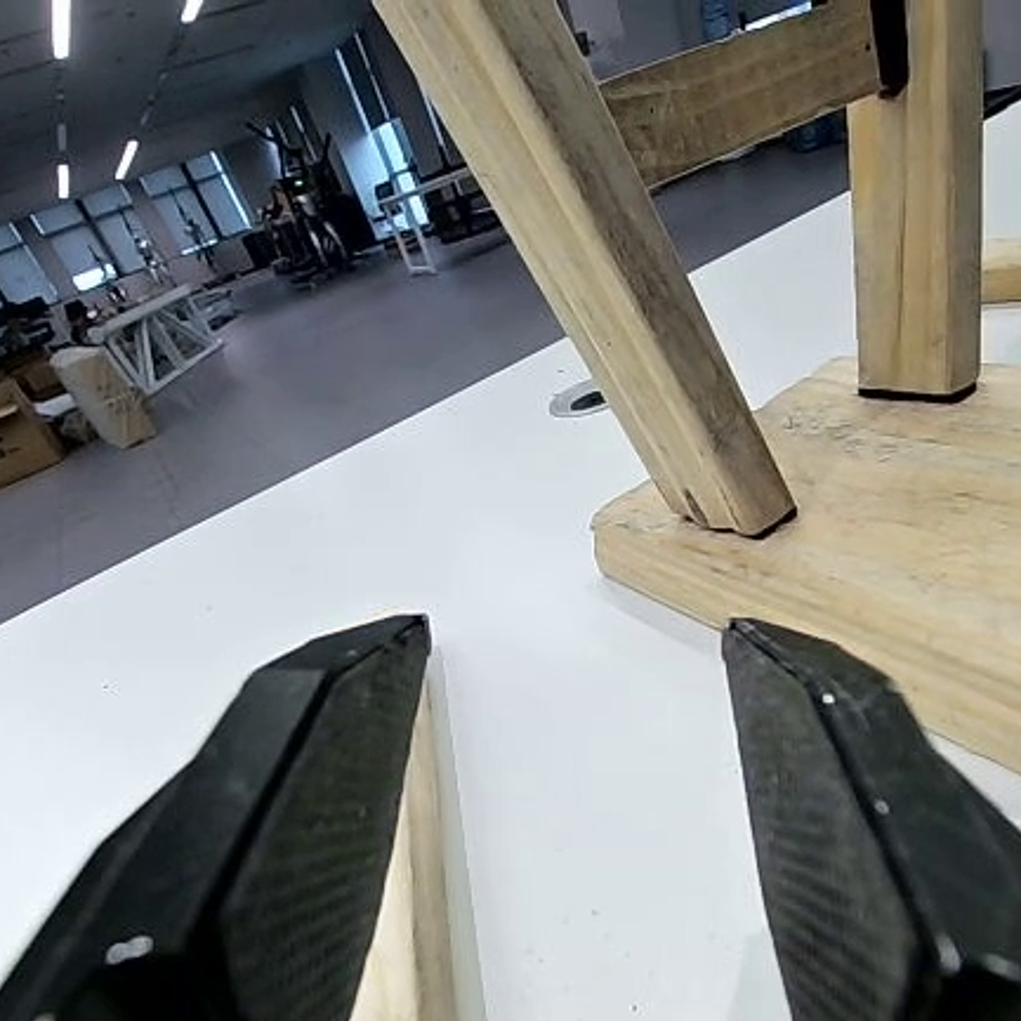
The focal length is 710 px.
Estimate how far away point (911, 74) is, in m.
0.206
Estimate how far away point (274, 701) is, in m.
0.071
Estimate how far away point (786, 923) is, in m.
0.076
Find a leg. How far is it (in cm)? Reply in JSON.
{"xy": [501, 64], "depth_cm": 14.5}
